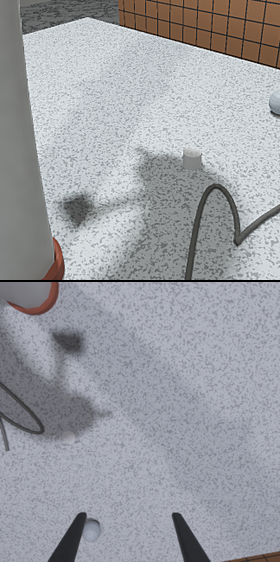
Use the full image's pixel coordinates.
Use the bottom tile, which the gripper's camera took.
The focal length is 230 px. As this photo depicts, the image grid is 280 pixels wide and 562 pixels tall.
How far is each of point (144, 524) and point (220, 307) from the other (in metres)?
0.45

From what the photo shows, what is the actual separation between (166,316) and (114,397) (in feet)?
0.55

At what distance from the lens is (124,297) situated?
378mm

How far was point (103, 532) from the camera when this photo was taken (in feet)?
1.64

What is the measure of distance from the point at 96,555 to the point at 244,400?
459 millimetres

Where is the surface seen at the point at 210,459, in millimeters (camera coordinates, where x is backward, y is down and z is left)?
(-464, 75, -142)

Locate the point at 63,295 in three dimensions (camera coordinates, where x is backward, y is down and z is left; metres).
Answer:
(-0.372, -0.210, 0.127)

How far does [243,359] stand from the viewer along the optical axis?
0.41 metres

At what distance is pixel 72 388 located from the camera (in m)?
0.41

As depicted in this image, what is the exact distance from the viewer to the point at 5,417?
41.6 centimetres

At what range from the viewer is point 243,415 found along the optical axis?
0.44 meters

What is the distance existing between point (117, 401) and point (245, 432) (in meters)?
0.25

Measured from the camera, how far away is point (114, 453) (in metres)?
0.45

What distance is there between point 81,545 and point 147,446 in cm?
27.7

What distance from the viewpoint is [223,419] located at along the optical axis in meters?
0.44

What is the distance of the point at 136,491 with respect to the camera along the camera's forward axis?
0.47 meters

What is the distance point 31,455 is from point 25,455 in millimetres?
11

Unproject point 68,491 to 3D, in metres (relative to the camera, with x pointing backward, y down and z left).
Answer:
(-0.469, 0.145, 0.149)
